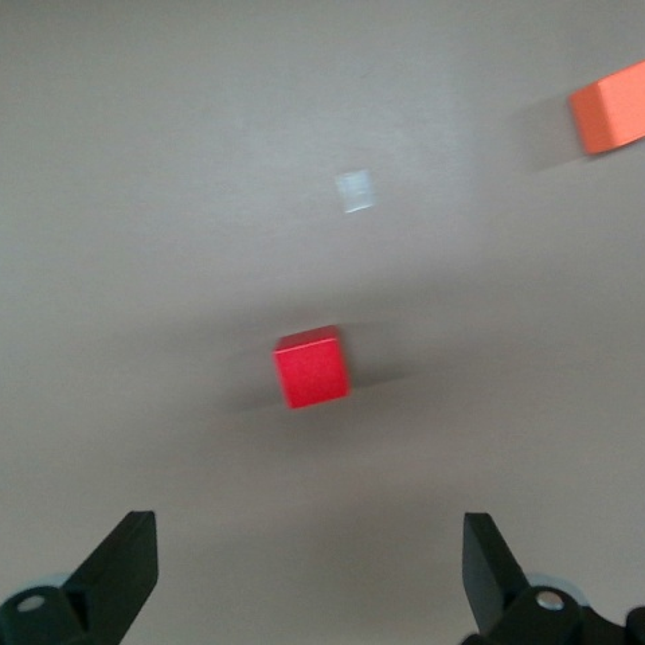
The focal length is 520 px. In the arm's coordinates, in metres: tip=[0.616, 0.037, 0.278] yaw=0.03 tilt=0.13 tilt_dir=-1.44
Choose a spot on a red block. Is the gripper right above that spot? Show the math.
Red block: pixel (308, 356)
Going straight down, the gripper lands at: (326, 341)
Error right in the picture: about -0.014 m
Error up in the picture: about -0.012 m
Picture right, in the arm's axes = (cos(yaw), sin(yaw)) = (cos(0.03), sin(0.03)) = (1.000, 0.030)
Picture up, in the arm's axes = (-sin(yaw), cos(yaw)) = (-0.030, 1.000)
Move = error right * picture right + error up * picture up = -0.014 * (1.000, 0.030) + (-0.012) * (-0.030, 1.000) = (-0.014, -0.012) m
Goal = tip + move = (0.616, 0.037) + (-0.014, -0.012) = (0.602, 0.025) m
Length of the move = sqrt((-0.014)^2 + (-0.012)^2) = 0.018 m
Lined up (within 0.02 m)? 0.018 < 0.02, so yes
